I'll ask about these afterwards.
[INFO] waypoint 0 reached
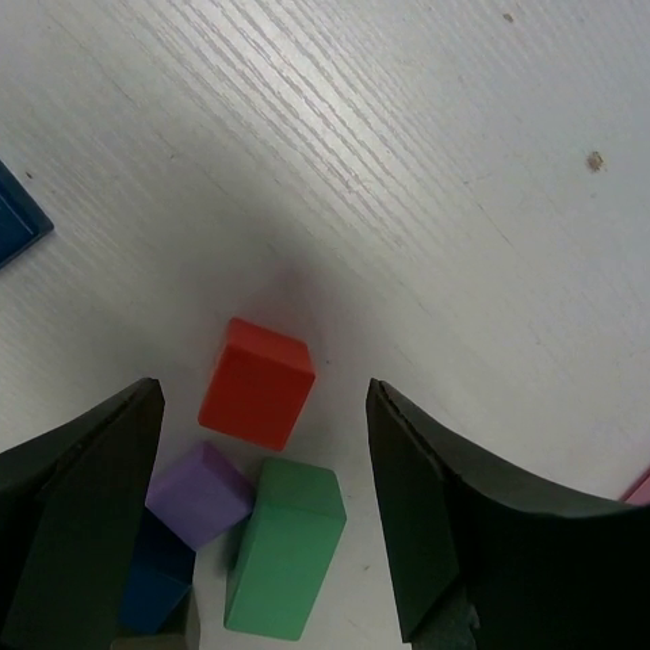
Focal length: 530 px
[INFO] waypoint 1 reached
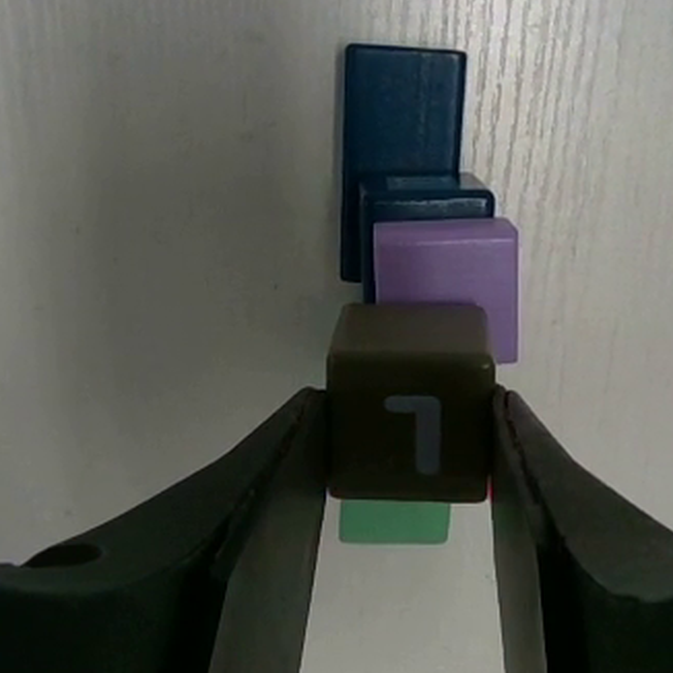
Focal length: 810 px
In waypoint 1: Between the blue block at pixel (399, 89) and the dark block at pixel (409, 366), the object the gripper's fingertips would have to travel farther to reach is the blue block.
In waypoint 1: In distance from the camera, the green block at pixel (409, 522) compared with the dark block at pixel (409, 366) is farther.
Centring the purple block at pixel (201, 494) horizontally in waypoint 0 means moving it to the right.
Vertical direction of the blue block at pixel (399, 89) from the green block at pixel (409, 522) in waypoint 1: up
